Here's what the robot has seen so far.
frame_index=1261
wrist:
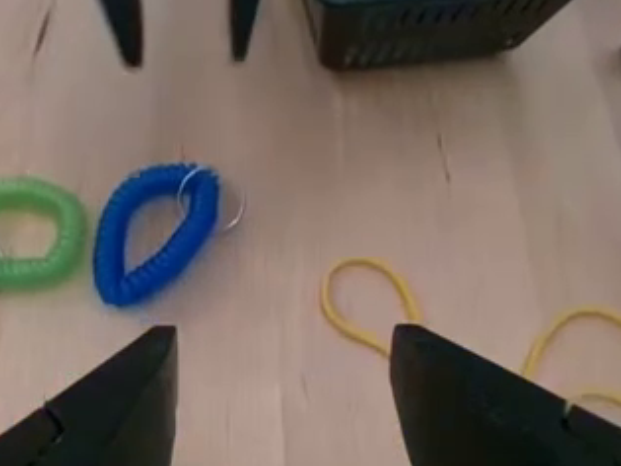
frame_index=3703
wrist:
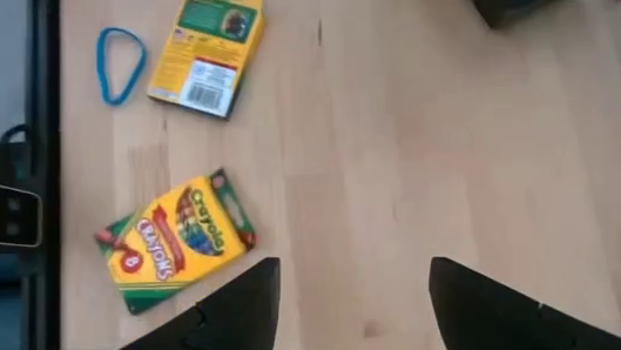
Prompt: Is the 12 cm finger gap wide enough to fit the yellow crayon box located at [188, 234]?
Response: Yes

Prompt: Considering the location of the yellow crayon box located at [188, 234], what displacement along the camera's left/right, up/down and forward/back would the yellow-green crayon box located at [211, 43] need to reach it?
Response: Left 1.0 cm, down 15.8 cm, back 2.5 cm

